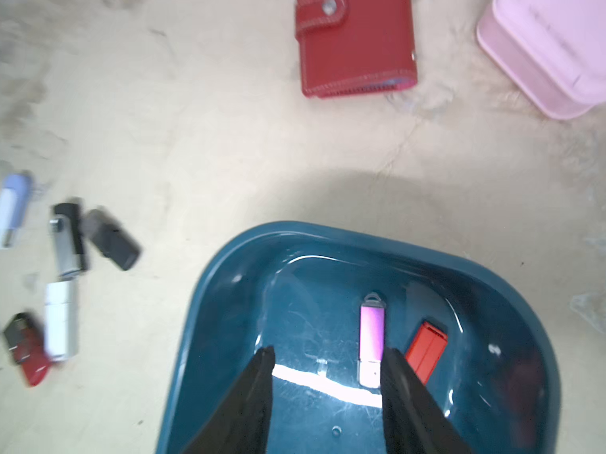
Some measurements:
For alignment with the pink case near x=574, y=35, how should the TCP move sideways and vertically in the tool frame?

Right: 5.4 inches, then up: 4.1 inches.

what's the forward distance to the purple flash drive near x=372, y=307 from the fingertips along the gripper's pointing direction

2.7 inches.

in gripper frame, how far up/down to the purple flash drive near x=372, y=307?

Down: 1.6 inches.

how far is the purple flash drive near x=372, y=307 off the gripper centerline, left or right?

Right: 1.1 inches.

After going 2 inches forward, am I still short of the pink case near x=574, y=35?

Yes.

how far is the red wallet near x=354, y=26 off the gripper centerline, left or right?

Right: 0.6 inches.

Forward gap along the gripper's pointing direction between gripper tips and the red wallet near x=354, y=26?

6.1 inches.

